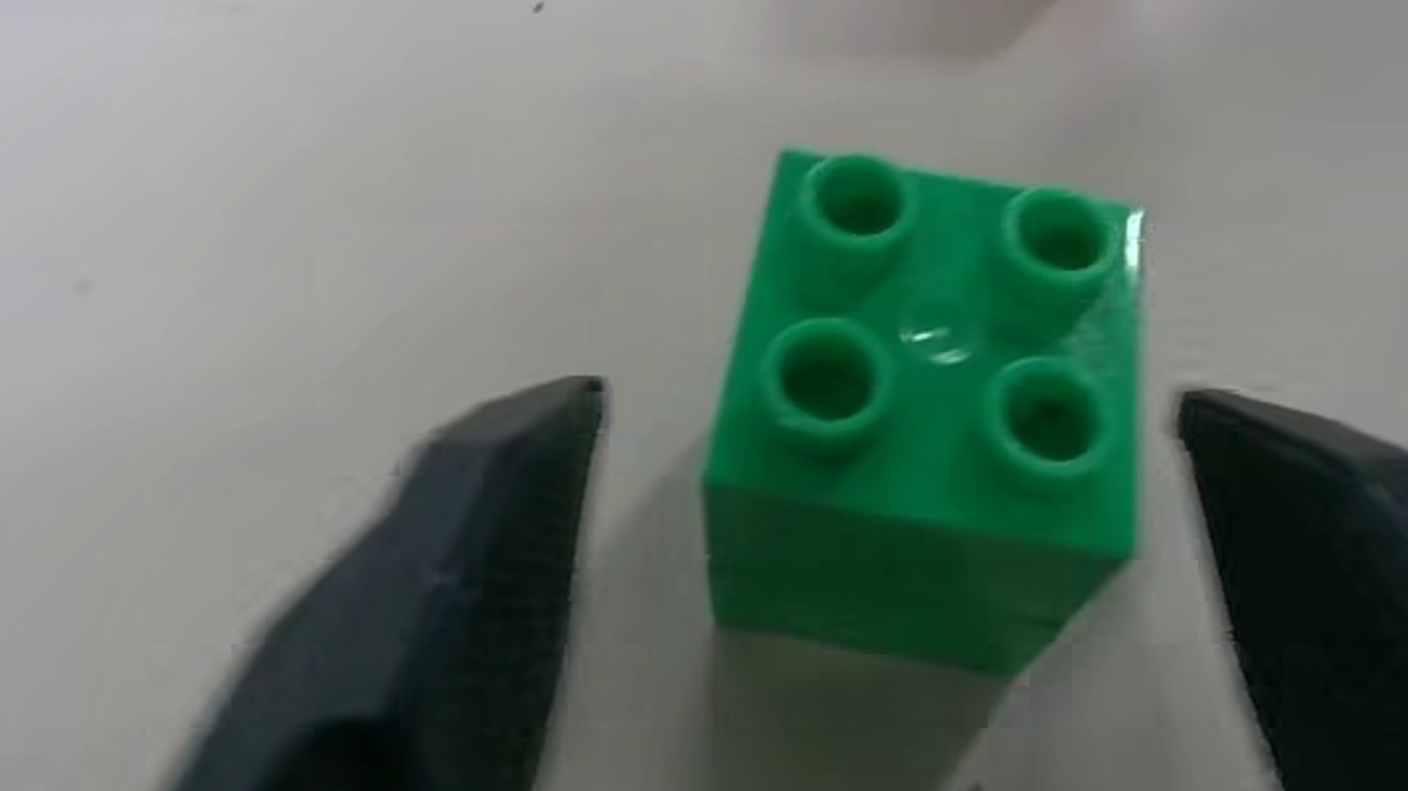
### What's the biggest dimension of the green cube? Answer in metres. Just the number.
0.048

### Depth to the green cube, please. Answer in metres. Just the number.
0.085

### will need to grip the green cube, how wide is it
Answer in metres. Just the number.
0.033

